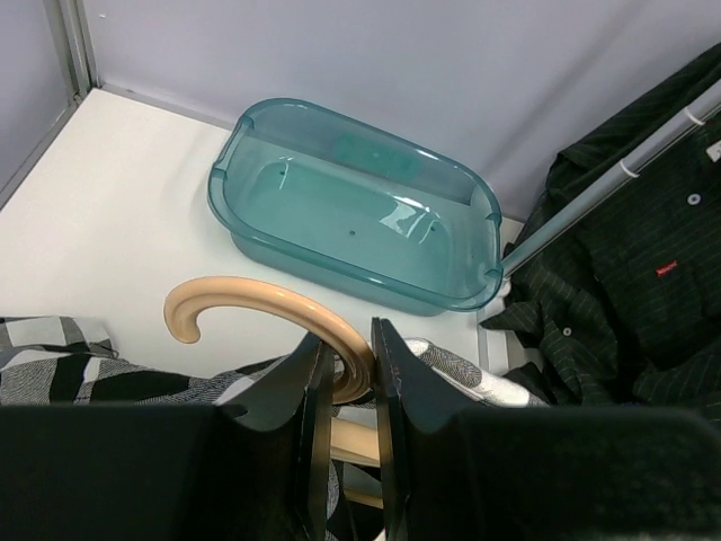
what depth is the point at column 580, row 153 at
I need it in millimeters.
Its depth is about 621mm.
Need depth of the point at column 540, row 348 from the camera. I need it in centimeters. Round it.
The depth is 57cm.
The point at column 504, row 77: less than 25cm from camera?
no
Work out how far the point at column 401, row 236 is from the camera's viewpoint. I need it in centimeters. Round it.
Close to 64cm.
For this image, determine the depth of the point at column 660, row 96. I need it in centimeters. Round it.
Its depth is about 54cm.
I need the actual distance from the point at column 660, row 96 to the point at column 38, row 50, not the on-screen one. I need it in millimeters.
753mm or so.
